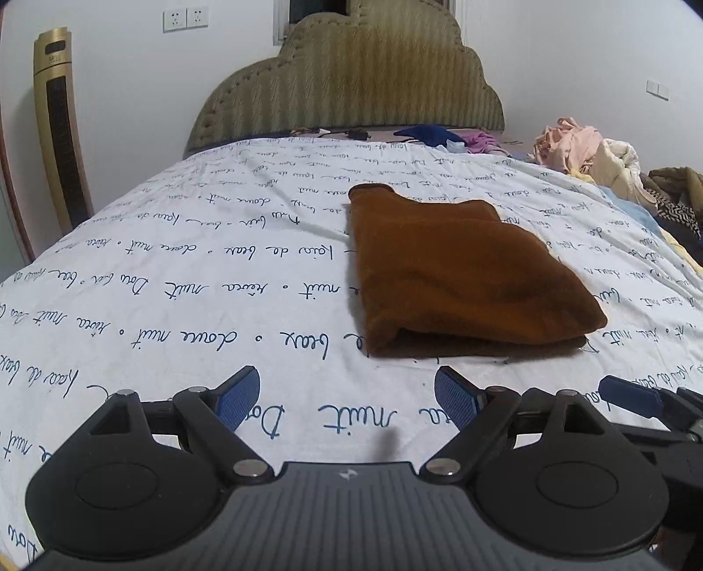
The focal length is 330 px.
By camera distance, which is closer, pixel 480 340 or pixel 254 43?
pixel 480 340

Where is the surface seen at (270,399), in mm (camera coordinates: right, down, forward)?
(-46, 66, 187)

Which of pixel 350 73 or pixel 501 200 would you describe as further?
pixel 350 73

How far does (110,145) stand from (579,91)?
8.397 ft

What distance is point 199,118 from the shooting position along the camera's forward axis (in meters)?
1.01

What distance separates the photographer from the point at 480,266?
0.25m

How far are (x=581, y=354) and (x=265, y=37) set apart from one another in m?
1.41

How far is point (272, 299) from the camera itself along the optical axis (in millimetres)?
269

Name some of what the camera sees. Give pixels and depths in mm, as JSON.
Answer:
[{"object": "brown garment", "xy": [466, 272], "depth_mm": 242}, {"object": "padded headboard", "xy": [352, 88], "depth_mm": 1291}, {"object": "white bedsheet", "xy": [176, 272], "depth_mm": 290}]

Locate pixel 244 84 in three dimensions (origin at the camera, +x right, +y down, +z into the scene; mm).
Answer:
(-382, -771, 1017)

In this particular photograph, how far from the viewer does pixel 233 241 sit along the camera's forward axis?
0.34 meters

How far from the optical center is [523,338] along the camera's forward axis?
0.21 meters

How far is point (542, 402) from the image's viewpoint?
83mm

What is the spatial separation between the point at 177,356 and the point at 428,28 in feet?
6.29

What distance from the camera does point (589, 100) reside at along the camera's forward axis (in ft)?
4.68

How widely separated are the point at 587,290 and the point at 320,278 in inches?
9.16

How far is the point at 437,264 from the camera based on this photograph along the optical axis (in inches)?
9.88

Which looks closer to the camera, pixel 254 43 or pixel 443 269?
pixel 443 269
